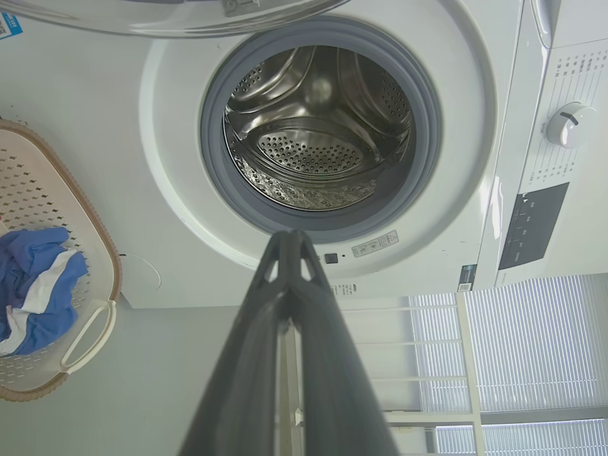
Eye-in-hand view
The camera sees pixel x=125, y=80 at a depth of 15.4 in.
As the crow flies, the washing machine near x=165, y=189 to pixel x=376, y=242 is 14.2 in.
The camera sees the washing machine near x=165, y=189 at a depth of 19.3 in.
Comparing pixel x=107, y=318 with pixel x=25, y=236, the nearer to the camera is pixel x=25, y=236.
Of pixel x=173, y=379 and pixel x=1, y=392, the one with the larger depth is pixel x=173, y=379.
